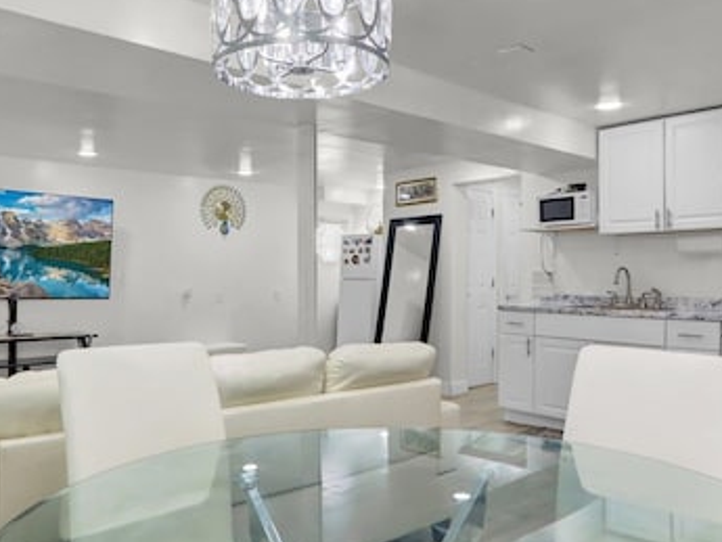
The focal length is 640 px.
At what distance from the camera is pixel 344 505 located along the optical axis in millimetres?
2097

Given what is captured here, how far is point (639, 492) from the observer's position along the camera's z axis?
1672 millimetres

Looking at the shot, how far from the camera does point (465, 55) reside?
3421mm

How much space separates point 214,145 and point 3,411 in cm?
422

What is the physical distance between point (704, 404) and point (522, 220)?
4240mm

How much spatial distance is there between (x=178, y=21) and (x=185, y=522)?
6.62 feet

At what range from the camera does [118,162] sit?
6.46 m

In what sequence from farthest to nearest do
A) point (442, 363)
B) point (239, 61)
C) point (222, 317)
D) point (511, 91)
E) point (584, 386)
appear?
point (222, 317), point (442, 363), point (511, 91), point (584, 386), point (239, 61)

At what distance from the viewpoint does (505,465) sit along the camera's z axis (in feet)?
6.64

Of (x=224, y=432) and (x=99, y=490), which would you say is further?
(x=224, y=432)

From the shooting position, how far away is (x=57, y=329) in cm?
630

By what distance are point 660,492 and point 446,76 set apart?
8.89 ft

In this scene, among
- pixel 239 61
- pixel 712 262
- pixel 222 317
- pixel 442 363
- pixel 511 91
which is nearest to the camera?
pixel 239 61

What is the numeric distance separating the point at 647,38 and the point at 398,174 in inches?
151

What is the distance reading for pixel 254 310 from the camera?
8021 mm

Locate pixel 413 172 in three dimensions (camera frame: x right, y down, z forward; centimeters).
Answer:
(54, -104, 678)

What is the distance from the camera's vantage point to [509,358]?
5203mm

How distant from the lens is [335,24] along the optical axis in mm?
1504

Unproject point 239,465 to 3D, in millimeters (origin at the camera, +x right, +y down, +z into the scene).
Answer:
(-365, 578, 1898)

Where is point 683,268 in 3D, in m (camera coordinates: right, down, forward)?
(2.41, -0.02, 4.96)

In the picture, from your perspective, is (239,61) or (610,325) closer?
(239,61)

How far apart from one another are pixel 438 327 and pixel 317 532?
15.0 feet

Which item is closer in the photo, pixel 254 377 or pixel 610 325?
pixel 254 377
